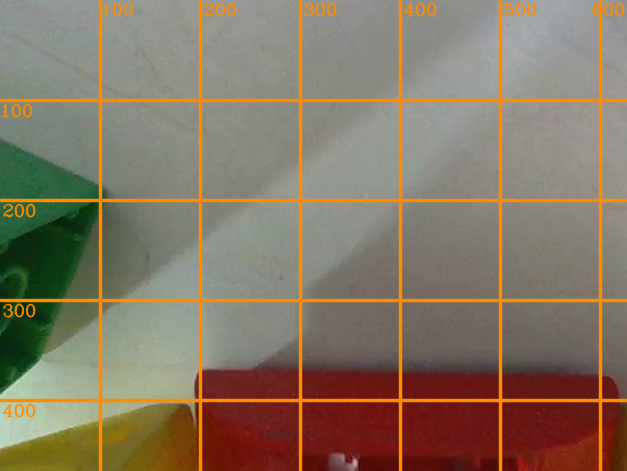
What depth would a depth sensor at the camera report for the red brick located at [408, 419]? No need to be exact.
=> 84 mm
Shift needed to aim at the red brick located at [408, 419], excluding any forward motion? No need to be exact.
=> 0 mm right, 9 mm up
